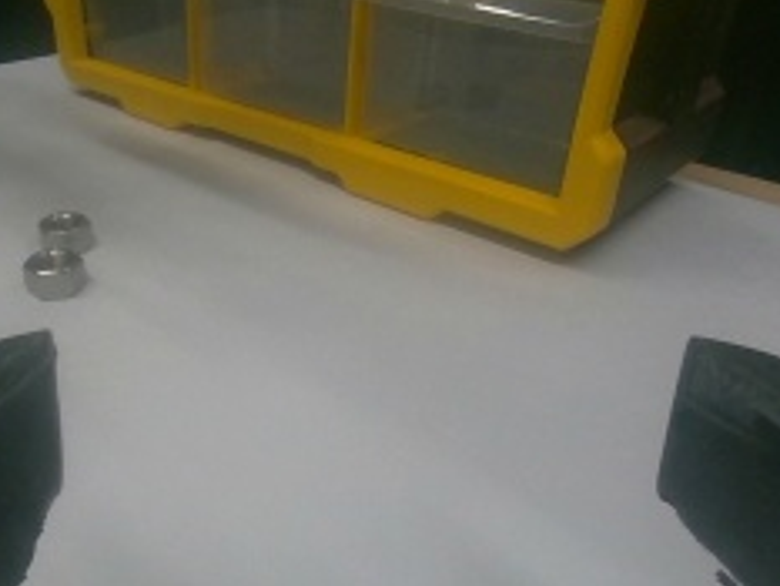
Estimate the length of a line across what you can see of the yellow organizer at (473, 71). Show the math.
Real size: about 37.0 cm
Edge pixels: (92, 90), (718, 90)
Size in pixels = 718 - 92 = 626 px
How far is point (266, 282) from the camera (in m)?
0.295
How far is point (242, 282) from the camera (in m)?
0.295
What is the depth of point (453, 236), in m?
0.332
